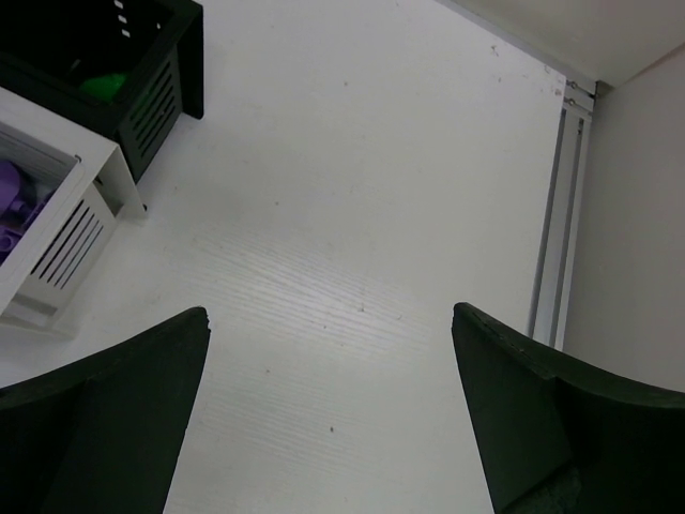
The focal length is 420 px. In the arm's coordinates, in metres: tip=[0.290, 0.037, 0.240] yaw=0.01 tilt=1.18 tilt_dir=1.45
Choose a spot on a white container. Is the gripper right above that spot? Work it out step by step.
White container: at (65, 155)
Spot straight below the gripper: (258, 356)
Error right in the picture ≈ -0.121 m
Error up in the picture ≈ 0.093 m
Picture right, in the arm's axes = (cos(yaw), sin(yaw)) = (cos(0.01), sin(0.01)) = (1.000, 0.010)
Picture up, in the arm's axes = (-sin(yaw), cos(yaw)) = (-0.010, 1.000)
Move = error right × picture right + error up × picture up = -0.121 × (1.000, 0.010) + 0.093 × (-0.010, 1.000) = (-0.122, 0.092) m
New position = tip + move = (0.290, 0.037) + (-0.122, 0.092) = (0.168, 0.129) m
Length of the move = √((-0.122)² + 0.092²) = 0.153 m
Lined up (within 0.02 m)? 0.153 ≥ 0.02, so no
